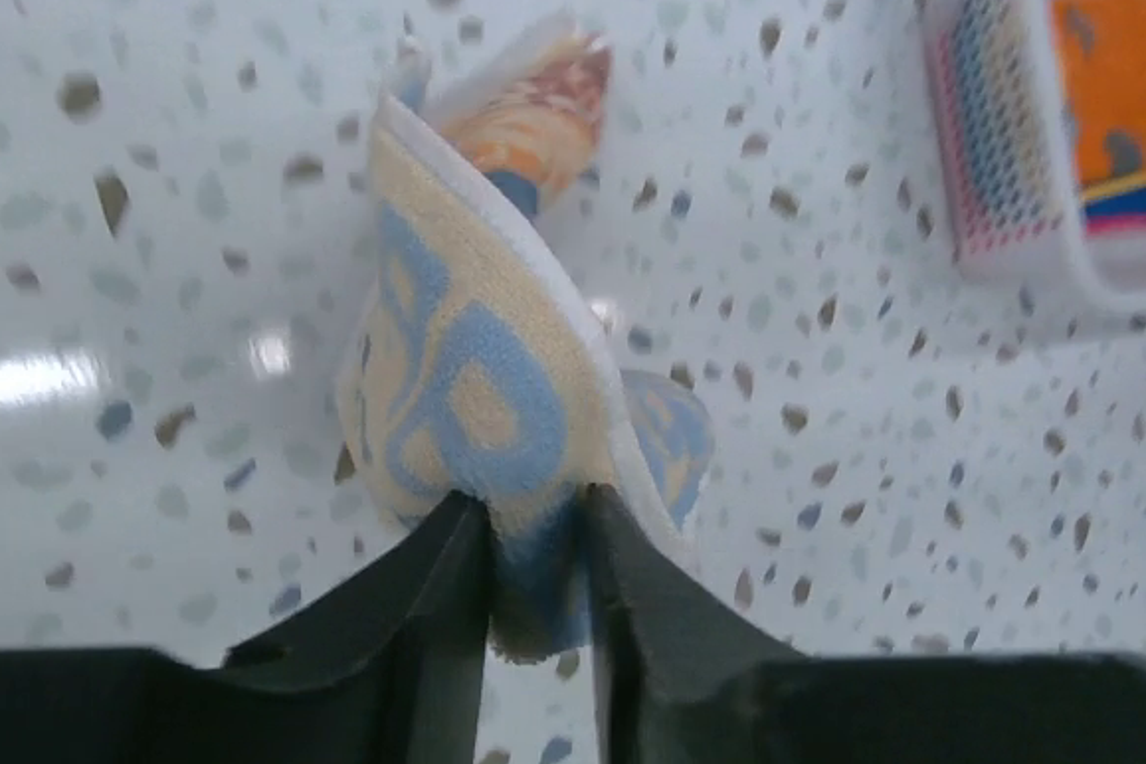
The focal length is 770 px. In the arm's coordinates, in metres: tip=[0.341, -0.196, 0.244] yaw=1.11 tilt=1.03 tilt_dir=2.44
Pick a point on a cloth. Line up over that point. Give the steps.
Cloth: at (476, 363)
Spot straight below the gripper: (538, 495)
Offset right in the picture ≈ -0.017 m
Offset up in the picture ≈ 0.023 m
Picture right, in the arm's axes = (cos(yaw), sin(yaw)) = (cos(1.11), sin(1.11)) = (0.445, 0.896)
Picture up, in the arm's axes = (-sin(yaw), cos(yaw)) = (-0.896, 0.445)
Move = offset right × picture right + offset up × picture up = -0.017 × (0.445, 0.896) + 0.023 × (-0.896, 0.445) = (-0.028, -0.005) m
Target = tip + move = (0.341, -0.196) + (-0.028, -0.005) = (0.313, -0.201) m
Length of the move = √((-0.028)² + (-0.005)²) = 0.028 m
Lined up already (within 0.02 m)? 0.028 ≥ 0.02, so no
